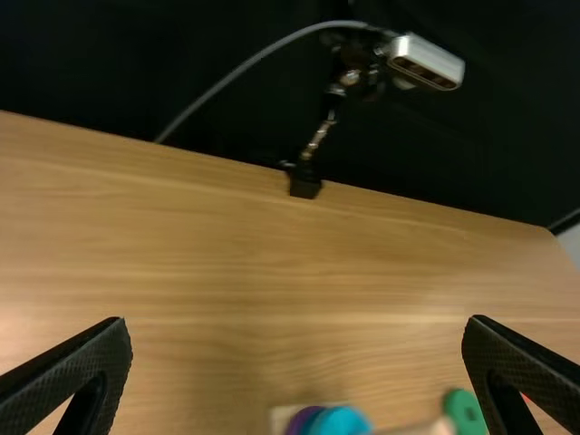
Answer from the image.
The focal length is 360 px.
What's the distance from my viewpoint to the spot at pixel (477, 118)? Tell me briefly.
The spot at pixel (477, 118) is at a depth of 67.8 centimetres.
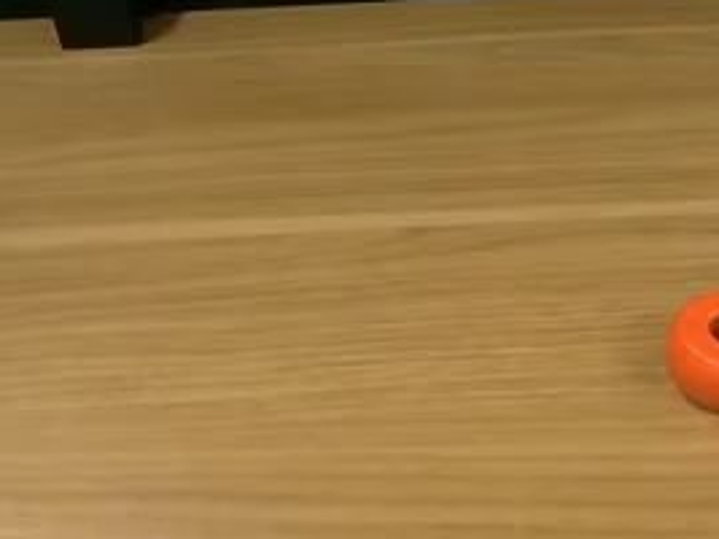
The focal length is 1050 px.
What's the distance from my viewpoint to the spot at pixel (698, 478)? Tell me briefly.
The spot at pixel (698, 478) is at a depth of 29.4 centimetres.
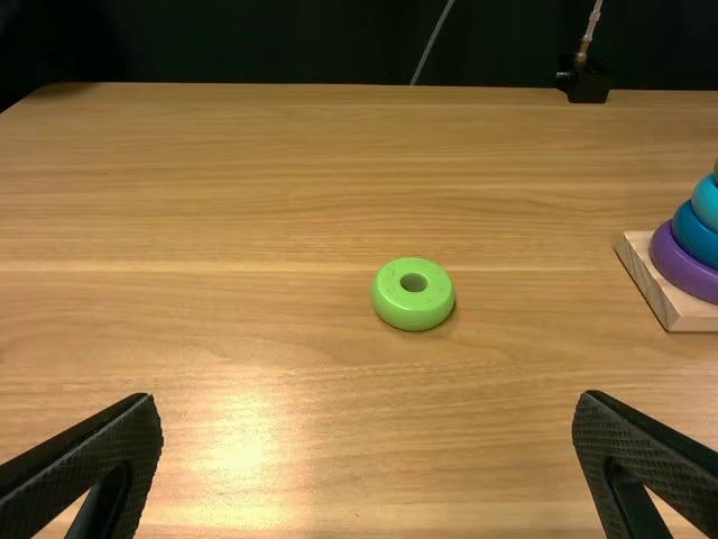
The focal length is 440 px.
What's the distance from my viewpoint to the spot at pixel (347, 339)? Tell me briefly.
The spot at pixel (347, 339) is at a depth of 26.6 centimetres.
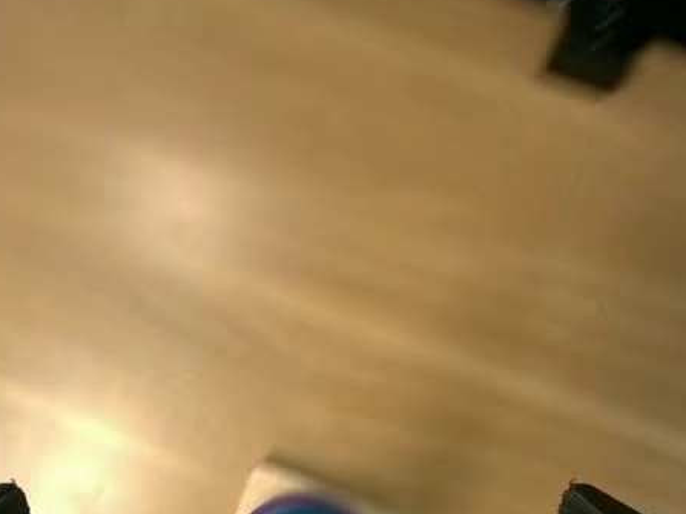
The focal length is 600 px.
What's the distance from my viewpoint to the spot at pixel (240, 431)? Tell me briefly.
The spot at pixel (240, 431) is at a depth of 32.5 centimetres.
